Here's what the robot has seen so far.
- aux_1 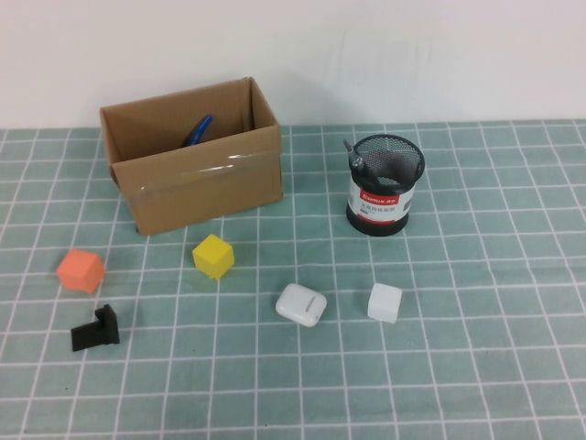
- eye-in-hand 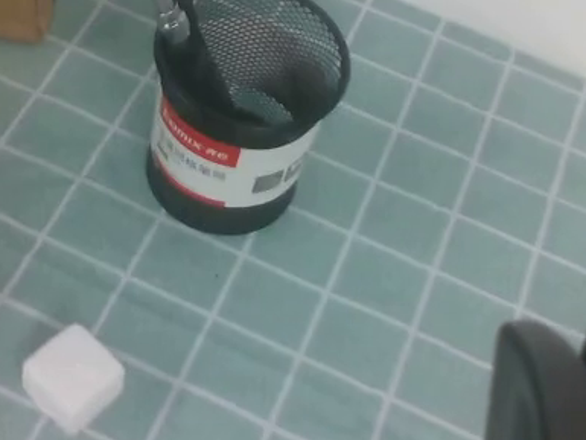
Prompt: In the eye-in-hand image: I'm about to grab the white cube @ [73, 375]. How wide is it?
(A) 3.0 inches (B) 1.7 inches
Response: B

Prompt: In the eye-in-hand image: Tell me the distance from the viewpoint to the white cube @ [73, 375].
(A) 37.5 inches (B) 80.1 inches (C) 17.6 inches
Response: C

